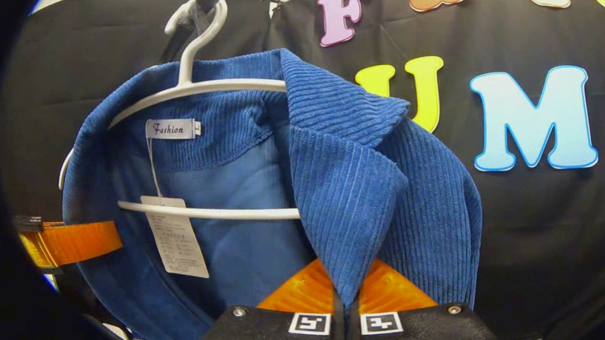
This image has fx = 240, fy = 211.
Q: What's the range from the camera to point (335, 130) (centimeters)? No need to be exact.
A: 11 centimeters
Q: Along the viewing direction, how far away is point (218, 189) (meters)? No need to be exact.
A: 0.17 meters
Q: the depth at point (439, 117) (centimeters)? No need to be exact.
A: 62 centimeters
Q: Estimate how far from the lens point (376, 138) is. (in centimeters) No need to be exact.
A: 11 centimeters
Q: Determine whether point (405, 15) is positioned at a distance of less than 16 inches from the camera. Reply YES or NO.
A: NO
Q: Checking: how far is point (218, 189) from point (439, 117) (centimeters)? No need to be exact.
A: 68 centimeters
